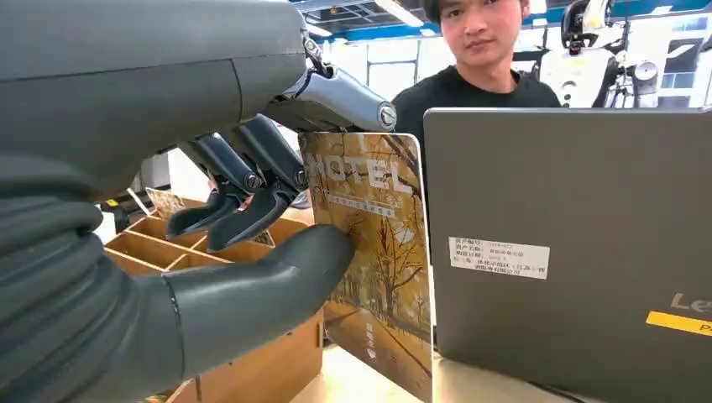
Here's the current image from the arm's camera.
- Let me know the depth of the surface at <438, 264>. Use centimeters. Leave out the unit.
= 29.0
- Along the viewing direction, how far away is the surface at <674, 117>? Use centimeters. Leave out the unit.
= 16.9
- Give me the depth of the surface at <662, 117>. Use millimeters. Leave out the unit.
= 171
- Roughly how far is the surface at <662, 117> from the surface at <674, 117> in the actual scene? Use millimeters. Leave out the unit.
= 4
